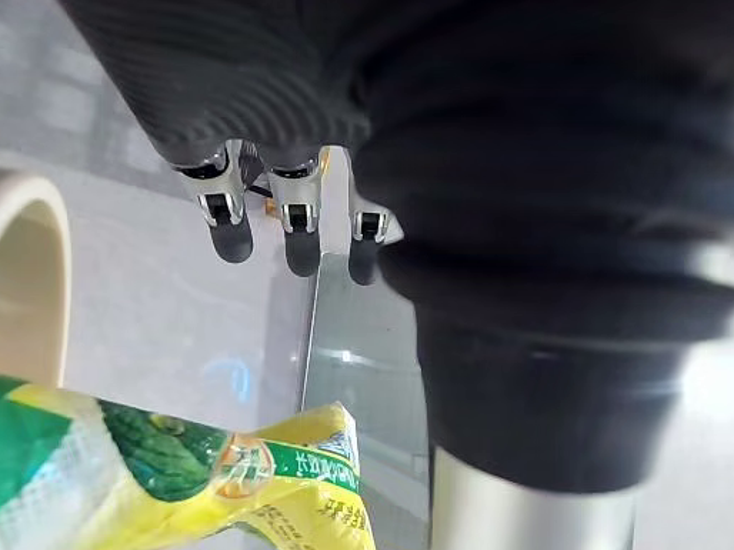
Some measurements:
pixel (32, 197) camera depth = 7 cm
viewer distance to the yellow-green toothpaste tube at (172, 472) = 6 cm
Euclidean the yellow-green toothpaste tube at (172, 472)–pixel (434, 379) = 4 cm
measured depth of pixel (527, 389) = 6 cm
